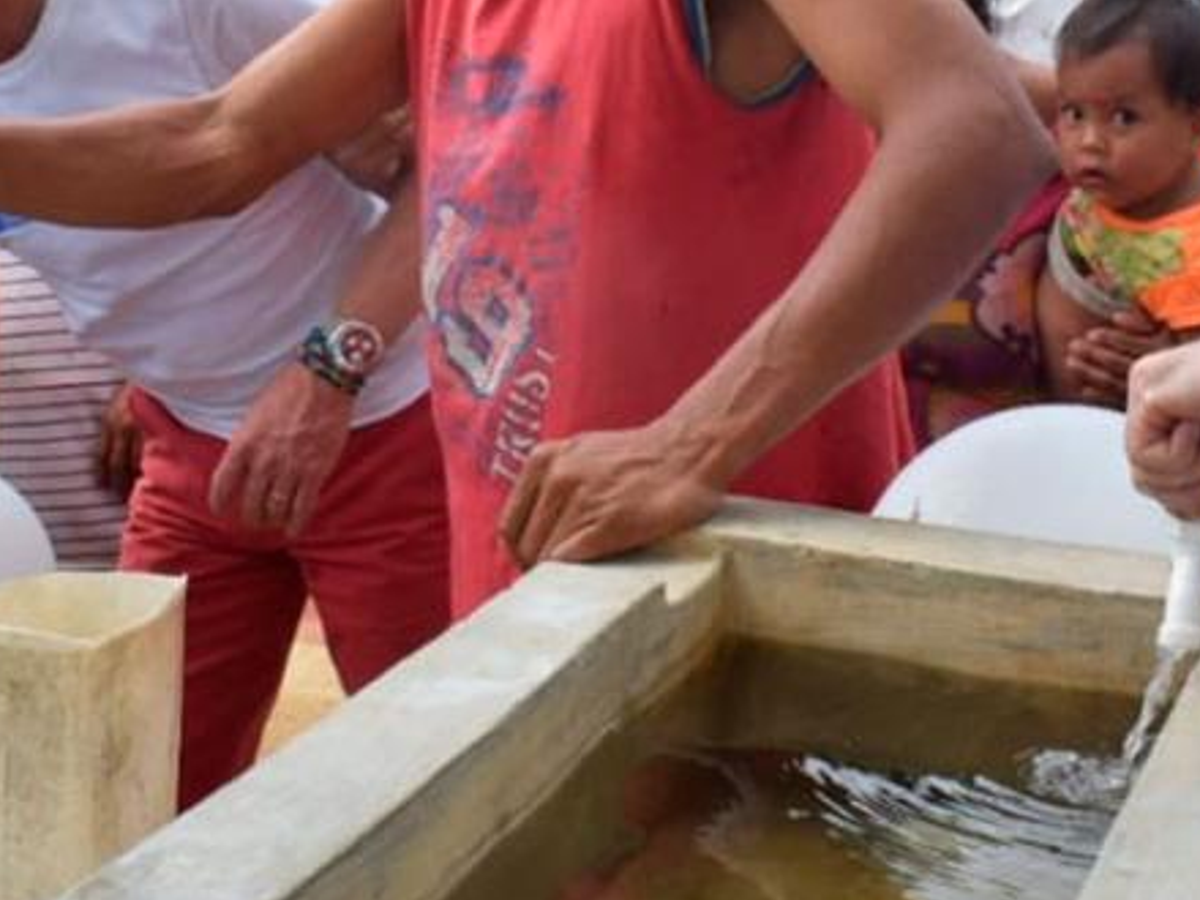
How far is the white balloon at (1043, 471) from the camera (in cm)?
255.9
